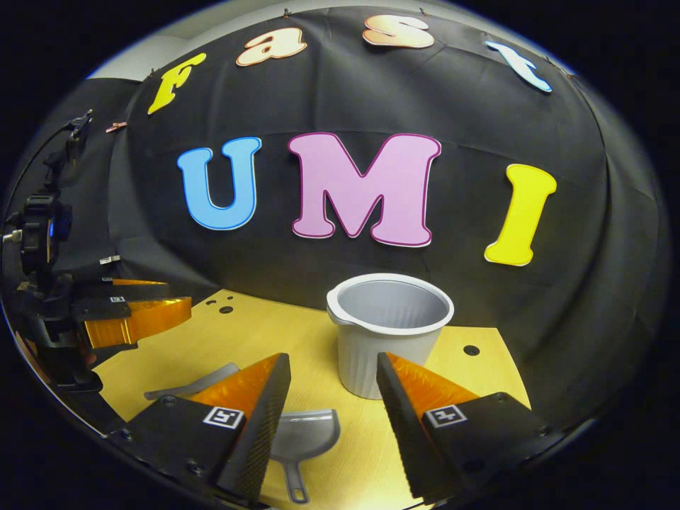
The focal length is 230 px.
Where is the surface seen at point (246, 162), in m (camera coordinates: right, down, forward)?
(-0.255, -0.291, 0.536)

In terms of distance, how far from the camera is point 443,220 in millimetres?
483

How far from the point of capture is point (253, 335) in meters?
0.553

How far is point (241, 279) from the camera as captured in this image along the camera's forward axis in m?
0.724

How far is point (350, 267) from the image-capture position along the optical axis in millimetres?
602

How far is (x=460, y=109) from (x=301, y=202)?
0.493 metres

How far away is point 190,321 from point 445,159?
0.869 metres

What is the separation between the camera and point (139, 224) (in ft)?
2.105

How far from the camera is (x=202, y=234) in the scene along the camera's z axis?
0.673 m

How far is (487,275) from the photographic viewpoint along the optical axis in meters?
0.498

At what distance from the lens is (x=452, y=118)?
1.258 ft

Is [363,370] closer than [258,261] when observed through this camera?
Yes

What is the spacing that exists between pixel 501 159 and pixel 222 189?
76.5cm

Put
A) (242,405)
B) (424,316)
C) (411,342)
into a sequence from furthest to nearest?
(424,316), (411,342), (242,405)

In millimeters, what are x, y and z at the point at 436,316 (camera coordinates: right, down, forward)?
(188, 133, 394)

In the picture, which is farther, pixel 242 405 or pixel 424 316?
pixel 424 316

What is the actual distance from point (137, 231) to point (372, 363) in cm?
98.3

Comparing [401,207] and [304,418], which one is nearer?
[304,418]

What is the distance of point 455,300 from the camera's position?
1.841 feet

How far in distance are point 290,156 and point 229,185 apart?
0.217m

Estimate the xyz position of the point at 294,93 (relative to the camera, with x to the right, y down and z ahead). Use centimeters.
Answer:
(-11.1, -47.7, 43.5)

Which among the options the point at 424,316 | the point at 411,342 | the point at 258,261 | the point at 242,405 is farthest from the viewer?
the point at 258,261

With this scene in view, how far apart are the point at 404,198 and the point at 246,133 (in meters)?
0.470
